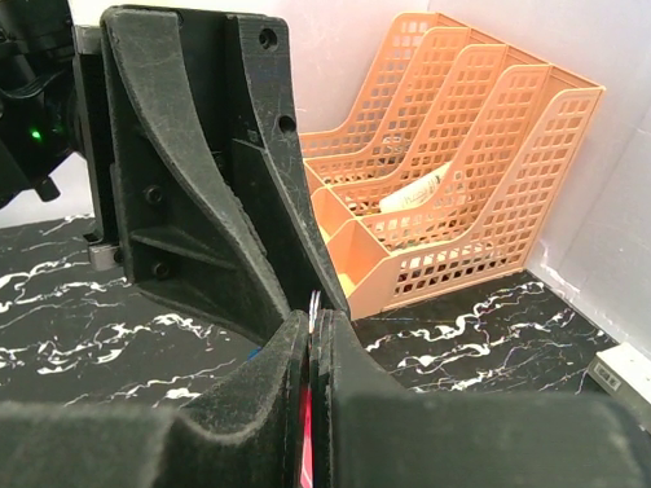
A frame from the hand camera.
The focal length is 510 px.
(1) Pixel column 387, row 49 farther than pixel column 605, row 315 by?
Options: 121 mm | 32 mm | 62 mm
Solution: 121 mm
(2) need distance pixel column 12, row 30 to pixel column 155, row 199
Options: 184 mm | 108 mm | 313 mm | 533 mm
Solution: 108 mm
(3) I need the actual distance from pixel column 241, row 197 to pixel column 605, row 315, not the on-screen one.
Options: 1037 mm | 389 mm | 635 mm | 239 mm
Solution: 635 mm
